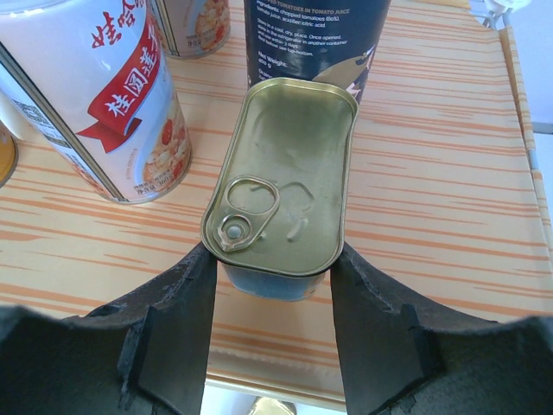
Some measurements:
**Question:** Held up as a printed transparency and seen from its printed side, which side of the dark can at (317, 41) would the white-lidded can at (85, 73) be on, right or left? Format: JSON
**Answer:** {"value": "left"}

**Question:** From the camera's view, to catch the dark can at (317, 41) before it topples sideways into the white-lidded can at (85, 73), put the support on its right or left side? Format: JSON
**Answer:** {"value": "left"}

